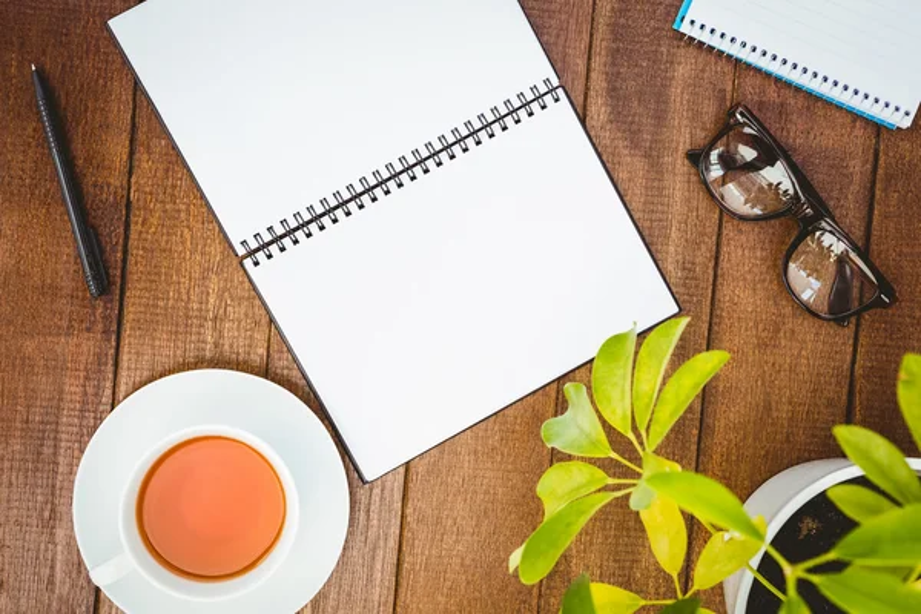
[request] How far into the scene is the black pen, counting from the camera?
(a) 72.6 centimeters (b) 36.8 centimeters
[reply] (a) 72.6 centimeters
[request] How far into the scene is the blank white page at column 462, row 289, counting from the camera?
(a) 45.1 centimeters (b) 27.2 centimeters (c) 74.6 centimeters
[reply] (c) 74.6 centimeters
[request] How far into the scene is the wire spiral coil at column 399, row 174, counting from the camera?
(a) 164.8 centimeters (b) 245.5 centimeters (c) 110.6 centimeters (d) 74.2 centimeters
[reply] (d) 74.2 centimeters
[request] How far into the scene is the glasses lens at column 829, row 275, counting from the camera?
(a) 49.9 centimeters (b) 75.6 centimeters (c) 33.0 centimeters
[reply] (b) 75.6 centimeters
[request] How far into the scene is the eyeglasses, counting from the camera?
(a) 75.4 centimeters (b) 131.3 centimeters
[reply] (a) 75.4 centimeters
